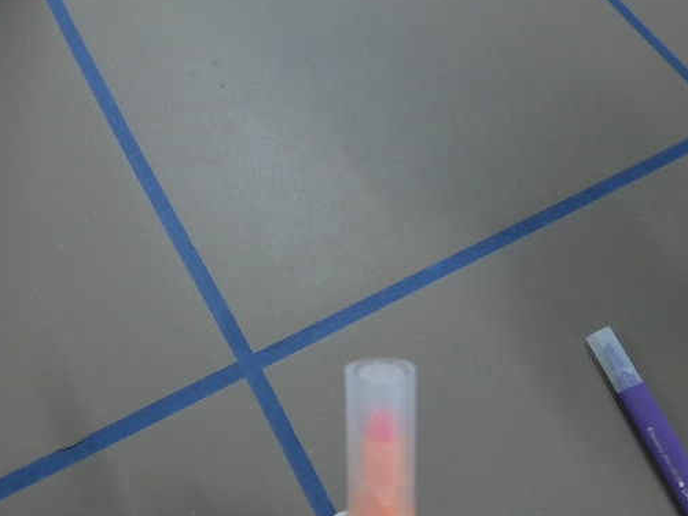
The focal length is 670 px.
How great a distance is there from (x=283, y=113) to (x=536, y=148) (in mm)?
176

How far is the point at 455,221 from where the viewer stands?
1.402ft

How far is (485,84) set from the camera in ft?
1.589

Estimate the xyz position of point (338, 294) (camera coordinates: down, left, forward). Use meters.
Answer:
(0.022, 0.003, 0.400)

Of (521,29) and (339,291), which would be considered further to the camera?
(521,29)

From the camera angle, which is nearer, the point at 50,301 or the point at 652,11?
the point at 50,301

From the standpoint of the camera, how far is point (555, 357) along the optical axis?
0.386 m

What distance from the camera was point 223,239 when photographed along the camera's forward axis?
1.362 ft

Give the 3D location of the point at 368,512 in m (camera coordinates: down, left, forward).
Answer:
(0.062, -0.006, 0.161)

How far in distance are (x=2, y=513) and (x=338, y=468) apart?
0.544 ft

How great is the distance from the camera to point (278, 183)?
436 millimetres

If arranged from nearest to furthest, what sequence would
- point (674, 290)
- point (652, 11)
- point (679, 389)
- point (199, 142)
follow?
point (679, 389) → point (674, 290) → point (199, 142) → point (652, 11)

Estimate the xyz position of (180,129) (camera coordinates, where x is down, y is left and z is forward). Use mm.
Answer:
(-85, 108, 453)

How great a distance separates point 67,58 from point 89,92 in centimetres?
3.6

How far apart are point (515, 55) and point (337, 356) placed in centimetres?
27.4

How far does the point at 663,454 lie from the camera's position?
13.83 inches

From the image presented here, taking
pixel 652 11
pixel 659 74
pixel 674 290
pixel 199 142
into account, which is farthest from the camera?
pixel 652 11

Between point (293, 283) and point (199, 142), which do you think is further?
point (199, 142)

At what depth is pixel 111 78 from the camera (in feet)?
1.544

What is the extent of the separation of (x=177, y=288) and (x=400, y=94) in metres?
0.207

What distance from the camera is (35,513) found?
0.338m

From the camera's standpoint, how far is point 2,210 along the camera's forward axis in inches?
16.49

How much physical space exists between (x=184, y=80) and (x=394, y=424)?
0.368 metres
